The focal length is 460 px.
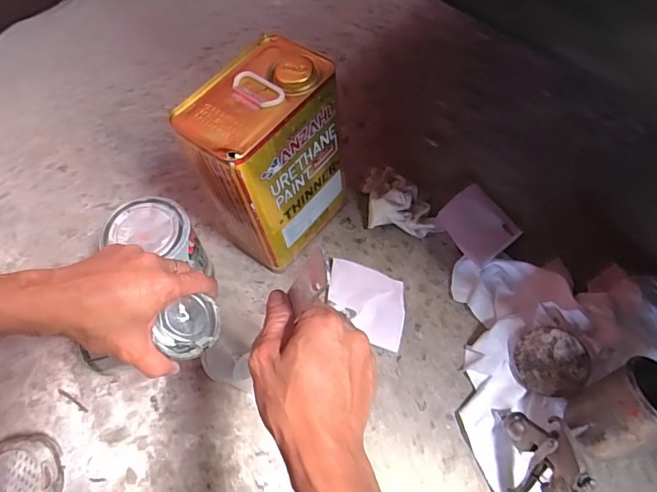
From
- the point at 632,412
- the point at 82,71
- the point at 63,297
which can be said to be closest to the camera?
the point at 63,297

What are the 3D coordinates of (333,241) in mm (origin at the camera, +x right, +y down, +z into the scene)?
(7, -7, 671)

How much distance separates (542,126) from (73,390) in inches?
31.05

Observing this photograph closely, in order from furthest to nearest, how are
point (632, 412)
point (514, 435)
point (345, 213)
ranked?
1. point (345, 213)
2. point (514, 435)
3. point (632, 412)

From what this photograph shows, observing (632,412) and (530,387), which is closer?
(632,412)

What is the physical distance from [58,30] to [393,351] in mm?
921

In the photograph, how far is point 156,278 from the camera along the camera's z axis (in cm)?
38.4

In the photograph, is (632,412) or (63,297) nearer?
(63,297)

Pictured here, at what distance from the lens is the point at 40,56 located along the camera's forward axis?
35.09 inches

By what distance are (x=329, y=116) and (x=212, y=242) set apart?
0.917 ft

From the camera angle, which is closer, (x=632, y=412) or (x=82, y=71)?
(x=632, y=412)

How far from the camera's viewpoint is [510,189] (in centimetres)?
67.8

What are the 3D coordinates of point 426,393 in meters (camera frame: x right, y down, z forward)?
(0.121, 0.183, 0.566)

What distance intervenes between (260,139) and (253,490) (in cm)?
39.3

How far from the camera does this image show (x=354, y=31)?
88.1 centimetres

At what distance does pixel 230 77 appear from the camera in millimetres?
489

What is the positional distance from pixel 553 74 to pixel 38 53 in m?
0.960

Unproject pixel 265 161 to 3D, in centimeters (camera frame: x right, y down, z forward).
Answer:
(-6.5, -8.7, 46.9)

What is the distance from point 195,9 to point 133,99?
247 mm

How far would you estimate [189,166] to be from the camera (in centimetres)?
75.4

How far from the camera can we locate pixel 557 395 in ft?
1.700

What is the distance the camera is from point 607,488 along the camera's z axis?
0.508m

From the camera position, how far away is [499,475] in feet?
1.705
